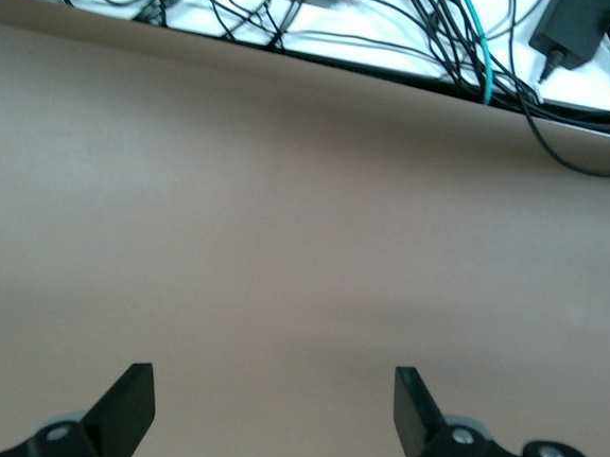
How far does pixel column 247, row 119 sit from pixel column 15, row 18?
A: 32.1 cm B: 65.0 cm

A

I need to know if pixel column 110, row 169 is closer than 90 cm to the camera.
A: No B: Yes

B

More than 80 cm between the camera and pixel column 202, row 249?
A: Yes B: No

B

